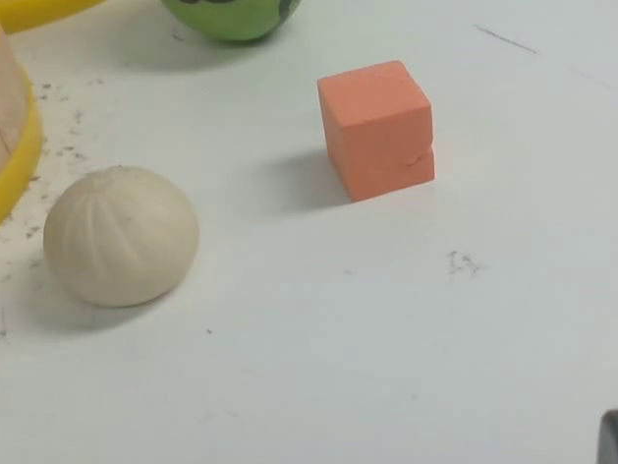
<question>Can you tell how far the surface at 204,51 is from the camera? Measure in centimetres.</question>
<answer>Around 42.8 cm.</answer>
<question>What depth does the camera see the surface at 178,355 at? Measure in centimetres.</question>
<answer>Around 28.7 cm.</answer>
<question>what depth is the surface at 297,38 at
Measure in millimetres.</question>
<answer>Around 426 mm.</answer>
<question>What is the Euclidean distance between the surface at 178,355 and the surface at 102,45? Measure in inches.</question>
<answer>Around 8.3 in.</answer>
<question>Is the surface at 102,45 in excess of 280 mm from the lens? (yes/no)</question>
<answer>Yes.</answer>
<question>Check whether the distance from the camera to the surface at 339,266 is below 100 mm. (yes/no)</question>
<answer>No.</answer>
